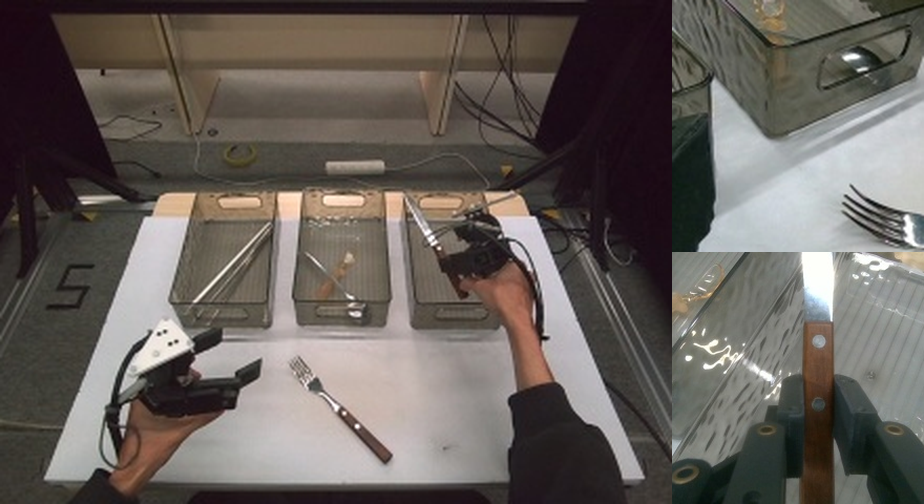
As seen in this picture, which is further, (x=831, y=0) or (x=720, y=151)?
(x=831, y=0)

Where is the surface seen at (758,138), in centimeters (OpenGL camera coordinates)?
(-2.6, -0.8, -28.5)

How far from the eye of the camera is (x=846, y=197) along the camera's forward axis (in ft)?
0.83

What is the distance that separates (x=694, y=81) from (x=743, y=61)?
1.95 inches

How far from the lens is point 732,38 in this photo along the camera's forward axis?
271 mm

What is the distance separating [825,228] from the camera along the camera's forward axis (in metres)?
0.24

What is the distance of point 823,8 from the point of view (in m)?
0.41

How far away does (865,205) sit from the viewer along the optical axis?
0.823 ft

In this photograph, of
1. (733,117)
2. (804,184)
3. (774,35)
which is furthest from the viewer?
(774,35)

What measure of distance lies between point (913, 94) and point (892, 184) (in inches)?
3.87

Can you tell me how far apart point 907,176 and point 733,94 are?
5.34 inches

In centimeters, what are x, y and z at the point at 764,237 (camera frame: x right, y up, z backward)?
(-1.8, -6.1, -23.2)

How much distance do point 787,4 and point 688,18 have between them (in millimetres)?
119

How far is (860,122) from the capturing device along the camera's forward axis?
0.990 feet

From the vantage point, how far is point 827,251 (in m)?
0.23

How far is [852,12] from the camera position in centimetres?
38.9

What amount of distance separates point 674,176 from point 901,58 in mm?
262

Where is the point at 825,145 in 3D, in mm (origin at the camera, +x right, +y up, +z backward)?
(20, -13, -283)

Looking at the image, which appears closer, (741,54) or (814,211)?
(814,211)

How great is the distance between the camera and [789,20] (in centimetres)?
39.3

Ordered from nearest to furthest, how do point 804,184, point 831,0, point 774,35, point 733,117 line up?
1. point 804,184
2. point 733,117
3. point 774,35
4. point 831,0

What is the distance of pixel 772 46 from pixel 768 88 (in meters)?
0.03

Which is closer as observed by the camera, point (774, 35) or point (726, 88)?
point (726, 88)
